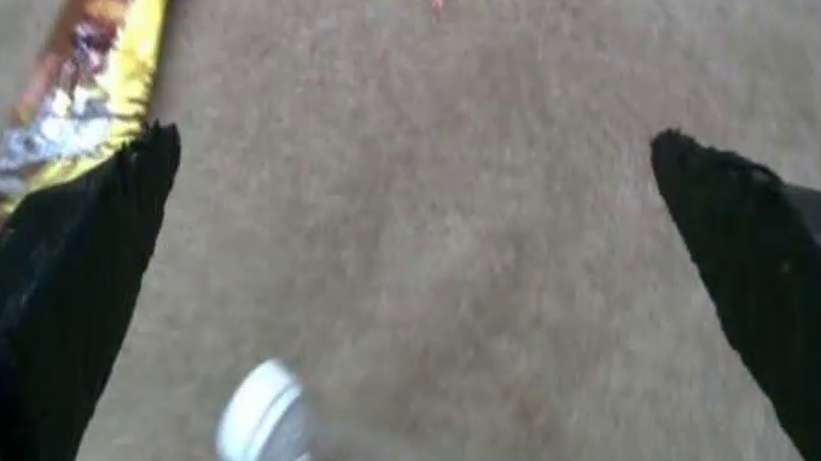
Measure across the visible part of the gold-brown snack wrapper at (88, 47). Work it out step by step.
Physical size ≈ 6.2 cm
Edges: (51, 30), (155, 78)
Size in pixels = √((155 - 51)² + (78 - 30)²) = 115 px
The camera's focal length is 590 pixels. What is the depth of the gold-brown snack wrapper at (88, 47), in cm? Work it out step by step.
Depth = focal length · physical size / size in pixels = 590 · 6.2 / 115 = 31.8 cm
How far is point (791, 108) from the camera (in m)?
0.303
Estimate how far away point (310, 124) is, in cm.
30.0
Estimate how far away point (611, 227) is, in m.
0.277
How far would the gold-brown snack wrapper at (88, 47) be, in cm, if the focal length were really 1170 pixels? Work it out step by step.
Depth = focal length · physical size / size in pixels = 1170 · 6.2 / 115 = 63.1 cm
